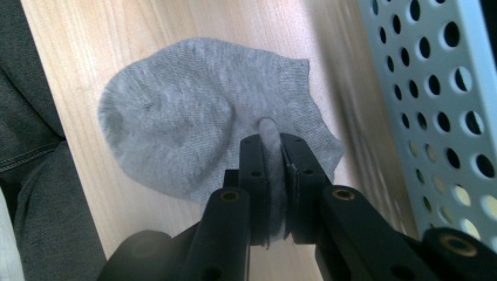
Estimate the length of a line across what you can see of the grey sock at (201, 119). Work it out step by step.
Actual size: about 13.0 cm
Edge pixels: (105, 136), (311, 100)
Apparent size = sqrt((311 - 105)^2 + (136 - 100)^2) = 209 px
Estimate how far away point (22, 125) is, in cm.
26.8
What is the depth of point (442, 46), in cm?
8.7
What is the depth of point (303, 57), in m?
0.155
